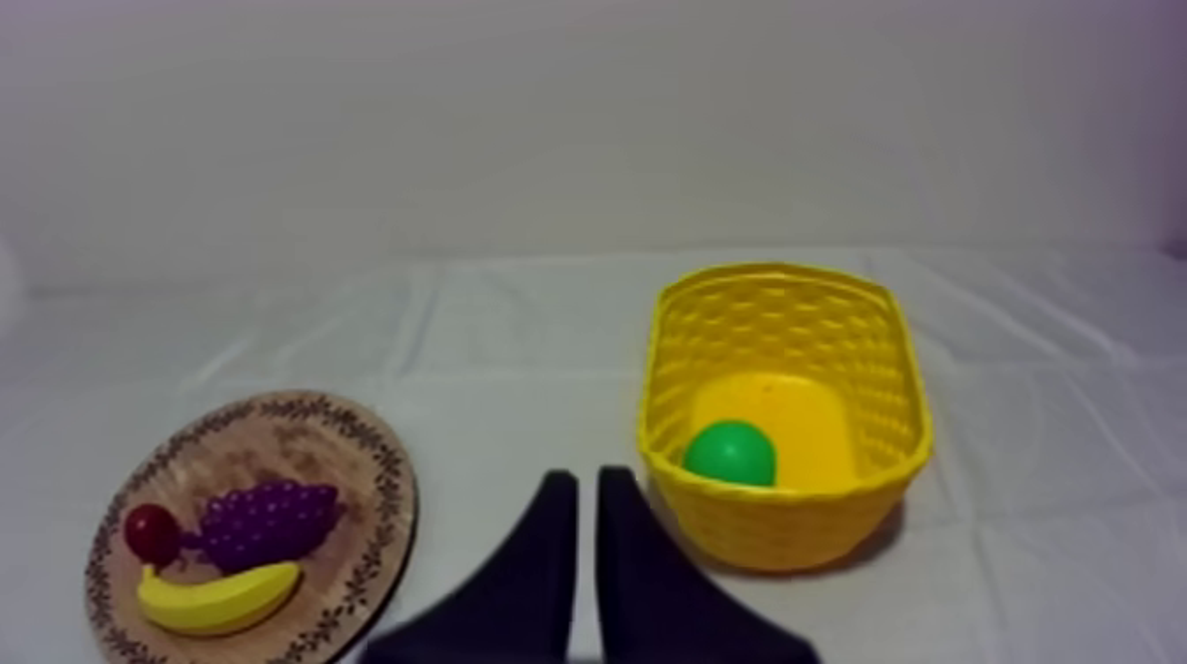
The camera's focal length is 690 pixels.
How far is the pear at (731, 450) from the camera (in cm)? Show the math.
True size ≈ 5.8 cm
Edge pixels: (690, 444), (775, 458)
Apparent size = √((775 − 690)² + (458 − 444)²) = 86 px
Distance from the camera = focal length × true size / apparent size = 690 × 5.8 / 86 = 46.5 cm
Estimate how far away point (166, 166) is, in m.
0.665
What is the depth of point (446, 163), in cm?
67.4
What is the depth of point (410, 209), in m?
0.703
